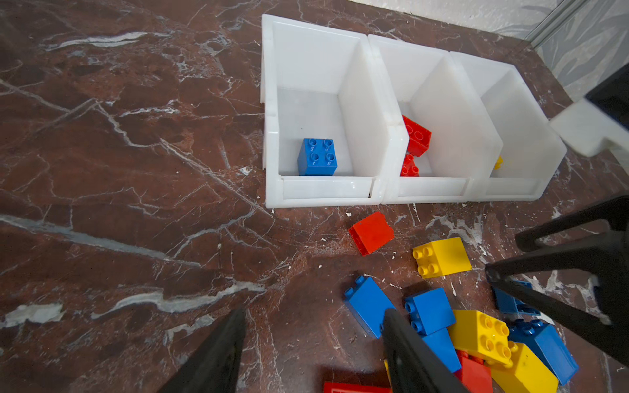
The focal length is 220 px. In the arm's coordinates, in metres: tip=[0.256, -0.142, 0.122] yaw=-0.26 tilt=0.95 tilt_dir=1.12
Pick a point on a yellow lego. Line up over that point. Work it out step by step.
Yellow lego: at (442, 258)
Where the gripper would land: (278, 318)
Offset right in the picture ~ 0.159 m
Offset up in the picture ~ 0.048 m
Picture right, in the arm's axes = (cos(yaw), sin(yaw)) = (cos(-0.26), sin(-0.26)) = (0.966, -0.257)
Picture up, in the arm's axes = (-sin(yaw), cos(yaw)) = (0.257, 0.966)
Move = offset right * picture right + offset up * picture up = 0.159 * (0.966, -0.257) + 0.048 * (0.257, 0.966) = (0.166, 0.006) m
Target = tip + move = (0.256, -0.142) + (0.166, 0.006) = (0.422, -0.136) m
Distance to move = sqrt(0.166**2 + 0.006**2) = 0.166 m
Lined up to begin with (within 0.02 m)? 0.166 >= 0.02, so no
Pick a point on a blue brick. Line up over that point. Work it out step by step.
Blue brick: at (317, 156)
Where the gripper would land: (278, 318)
Offset right in the picture ~ 0.026 m
Offset up in the picture ~ 0.132 m
Picture right, in the arm's axes = (cos(yaw), sin(yaw)) = (cos(-0.26), sin(-0.26)) = (0.966, -0.257)
Picture up, in the arm's axes = (-sin(yaw), cos(yaw)) = (0.257, 0.966)
Move = offset right * picture right + offset up * picture up = 0.026 * (0.966, -0.257) + 0.132 * (0.257, 0.966) = (0.059, 0.121) m
Target = tip + move = (0.256, -0.142) + (0.059, 0.121) = (0.315, -0.021) m
Distance to move = sqrt(0.059**2 + 0.121**2) = 0.135 m
Lined up to begin with (within 0.02 m)? 0.135 >= 0.02, so no
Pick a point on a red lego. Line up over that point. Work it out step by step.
Red lego: at (372, 232)
Where the gripper would land: (278, 318)
Offset right in the picture ~ 0.092 m
Offset up in the picture ~ 0.073 m
Picture right, in the arm's axes = (cos(yaw), sin(yaw)) = (cos(-0.26), sin(-0.26)) = (0.966, -0.257)
Picture up, in the arm's axes = (-sin(yaw), cos(yaw)) = (0.257, 0.966)
Move = offset right * picture right + offset up * picture up = 0.092 * (0.966, -0.257) + 0.073 * (0.257, 0.966) = (0.108, 0.047) m
Target = tip + move = (0.256, -0.142) + (0.108, 0.047) = (0.364, -0.095) m
Distance to move = sqrt(0.108**2 + 0.047**2) = 0.118 m
Lined up to begin with (within 0.02 m)? 0.118 >= 0.02, so no
